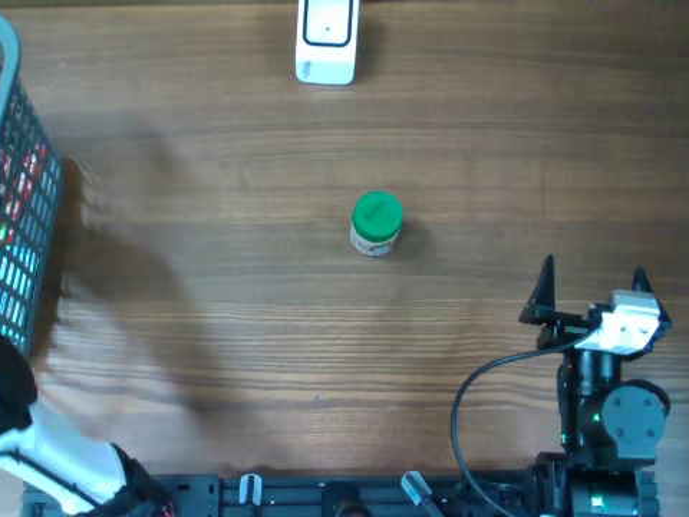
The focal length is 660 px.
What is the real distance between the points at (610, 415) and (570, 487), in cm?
9.7
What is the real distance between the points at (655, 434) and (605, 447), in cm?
4.4
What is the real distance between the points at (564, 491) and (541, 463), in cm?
8.2
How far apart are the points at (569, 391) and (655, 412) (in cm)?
10.7
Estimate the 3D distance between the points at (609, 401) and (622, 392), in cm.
1.5
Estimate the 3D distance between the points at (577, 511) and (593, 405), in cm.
10.6
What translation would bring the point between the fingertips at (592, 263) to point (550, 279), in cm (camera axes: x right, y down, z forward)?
-5.5, 1.7, -2.3
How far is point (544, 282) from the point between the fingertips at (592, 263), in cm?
7.1
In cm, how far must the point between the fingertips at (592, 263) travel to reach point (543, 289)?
7.9
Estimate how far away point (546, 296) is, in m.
0.70
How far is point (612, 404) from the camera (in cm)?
58.9
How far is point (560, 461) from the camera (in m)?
0.65
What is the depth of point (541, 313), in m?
0.69
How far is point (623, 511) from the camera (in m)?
0.62
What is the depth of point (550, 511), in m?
0.65
